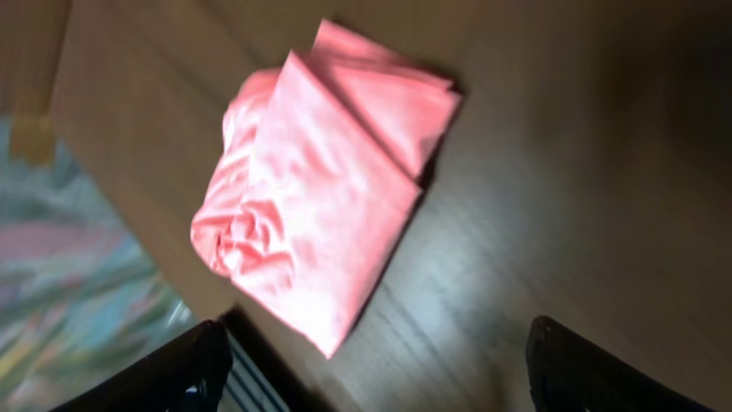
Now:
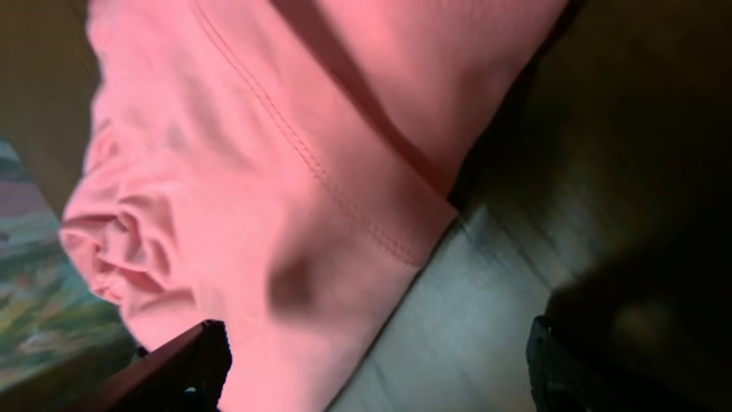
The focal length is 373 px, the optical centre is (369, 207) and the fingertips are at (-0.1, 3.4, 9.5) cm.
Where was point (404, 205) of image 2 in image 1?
[398, 191]
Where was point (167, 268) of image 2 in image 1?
[269, 240]
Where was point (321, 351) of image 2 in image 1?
[361, 267]
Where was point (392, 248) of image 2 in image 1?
[394, 210]
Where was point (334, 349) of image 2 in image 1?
[368, 263]
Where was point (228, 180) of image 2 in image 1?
[321, 186]
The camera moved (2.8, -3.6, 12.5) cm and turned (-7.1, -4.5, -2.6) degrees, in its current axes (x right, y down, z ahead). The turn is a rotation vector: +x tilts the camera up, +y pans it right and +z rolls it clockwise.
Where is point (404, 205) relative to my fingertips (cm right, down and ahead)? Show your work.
Match in image 1: (398, 191)
Lens distortion: small
Without the rotation = (398, 191) rotated by (7.1, 4.5, 2.6) degrees = (430, 146)
Parallax in y = 146 − 205 = -59 px
Pixels from centre = 146 − 207 = -61 px
Depth = (focal length × move down − pixels from centre × move ahead) / parallax = (373 × (-3.6) − (-61) × 12.5) / (-59) = (-1342.8 − (-762.5)) / (-59) = -580.3 / (-59) = 9.8 cm
Right of the camera = (x − centre x) × depth / focal length = (404 − 369) × 9.8 / 373 = 0.9 cm
Down from the camera = (y − centre y) × depth / focal length = (205 − 207) × 9.8 / 373 = -0.1 cm
Offset = (right, down, depth) − fingertips = (0.9, -0.1, 9.8) − (-0.1, 3.4, 9.5) = (1.0, -3.5, 0.3) cm
Would the fingertips close on that exact spot? no
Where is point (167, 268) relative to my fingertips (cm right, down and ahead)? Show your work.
Match in image 1: (269, 240)
Lens distortion: small
Without the rotation = (269, 240) rotated by (7.1, 4.5, 2.6) degrees = (300, 190)
Parallax in x = 300 − 167 = 133 px
Pixels from centre = 300 − 369 = -69 px
Depth = (focal length × move right − pixels from centre × move ahead) / parallax = (373 × 2.8 − (-69) × 12.5) / 133 = (1044.4 − (-862.5)) / 133 = 1906.9 / 133 = 14.3 cm
Right of the camera = (x − centre x) × depth / focal length = (167 − 369) × 14.3 / 373 = -7.7 cm
Down from the camera = (y − centre y) × depth / focal length = (268 − 207) × 14.3 / 373 = 2.3 cm
Offset = (right, down, depth) − fingertips = (-7.7, 2.3, 14.3) − (-0.1, 3.4, 9.5) = (-7.6, -1.1, 4.8) cm
Would the fingertips close on that exact spot? no
